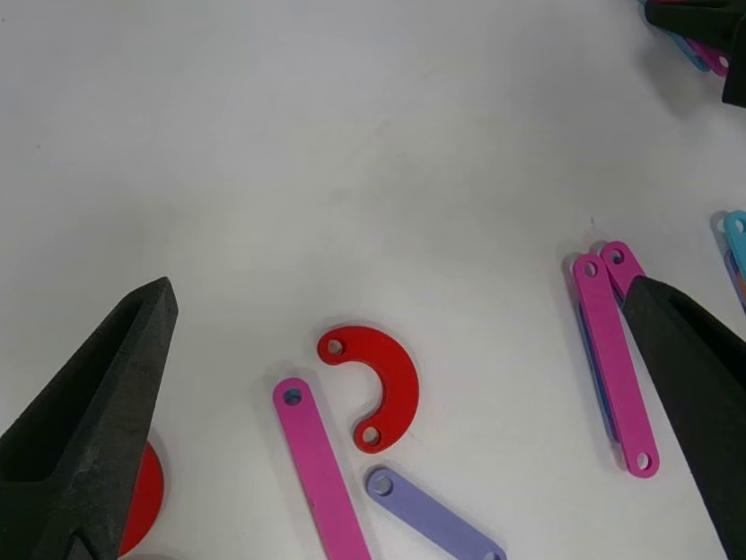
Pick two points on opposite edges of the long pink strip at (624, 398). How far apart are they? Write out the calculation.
Physical size ≈ 13.0 cm
Edge pixels: (584, 255), (646, 477)
Size in pixels = √((646 - 584)² + (477 - 255)²) = 230 px
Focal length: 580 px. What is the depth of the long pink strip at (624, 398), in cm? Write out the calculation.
Distance from the camera = focal length × physical size / size in pixels = 580 × 13.0 / 230 = 32.8 cm
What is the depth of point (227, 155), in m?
0.320
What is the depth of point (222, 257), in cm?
31.0
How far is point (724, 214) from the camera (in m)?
0.368
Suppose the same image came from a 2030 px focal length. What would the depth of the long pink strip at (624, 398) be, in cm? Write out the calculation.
Distance from the camera = focal length × physical size / size in pixels = 2030 × 13.0 / 230 = 114.7 cm
